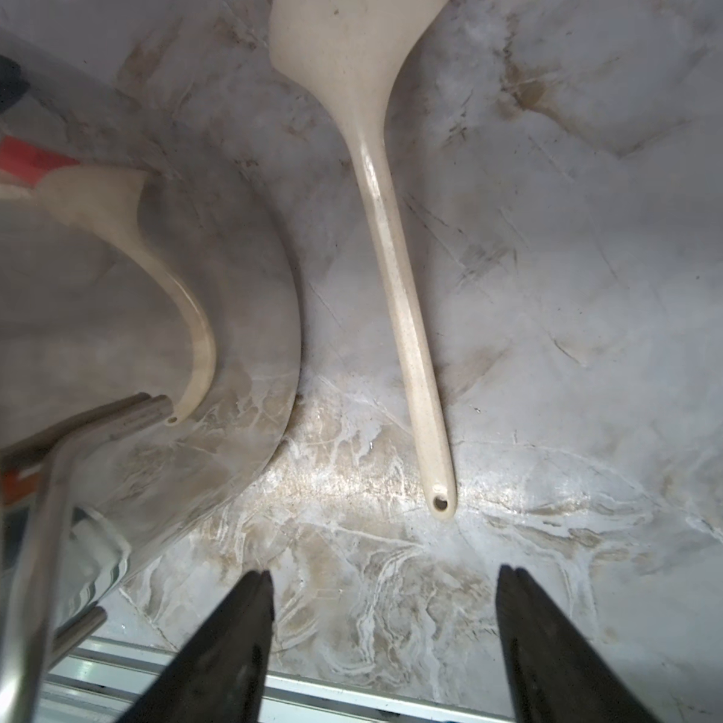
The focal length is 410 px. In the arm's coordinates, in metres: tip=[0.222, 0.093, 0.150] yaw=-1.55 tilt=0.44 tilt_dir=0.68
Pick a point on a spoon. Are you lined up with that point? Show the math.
Spoon: pixel (338, 43)
Going straight down, the gripper lands at: (459, 425)
Error right in the image: about -0.044 m
Error up in the image: about 0.157 m
Image right, in the arm's axes = (cos(yaw), sin(yaw)) = (cos(-1.55), sin(-1.55)) = (0.021, -1.000)
Image up, in the arm's axes = (-sin(yaw), cos(yaw)) = (1.000, 0.021)
Move = error right * image right + error up * image up = -0.044 * (0.021, -1.000) + 0.157 * (1.000, 0.021) = (0.156, 0.047) m
Goal = tip + move = (0.222, 0.093) + (0.156, 0.047) = (0.378, 0.140) m
Distance to move = sqrt(0.156^2 + 0.047^2) = 0.163 m
Lined up (within 0.02 m)? 0.163 >= 0.02, so no
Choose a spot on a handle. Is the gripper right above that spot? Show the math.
Handle: pixel (366, 144)
Going straight down, the gripper lands at: (459, 425)
Error right in the image: about -0.039 m
Error up in the image: about 0.129 m
Image right, in the arm's axes = (cos(yaw), sin(yaw)) = (cos(-1.55), sin(-1.55)) = (0.021, -1.000)
Image up, in the arm's axes = (-sin(yaw), cos(yaw)) = (1.000, 0.021)
Move = error right * image right + error up * image up = -0.039 * (0.021, -1.000) + 0.129 * (1.000, 0.021) = (0.128, 0.042) m
Goal = tip + move = (0.222, 0.093) + (0.128, 0.042) = (0.350, 0.135) m
Distance to move = sqrt(0.128^2 + 0.042^2) = 0.135 m
Lined up (within 0.02 m)? 0.135 >= 0.02, so no
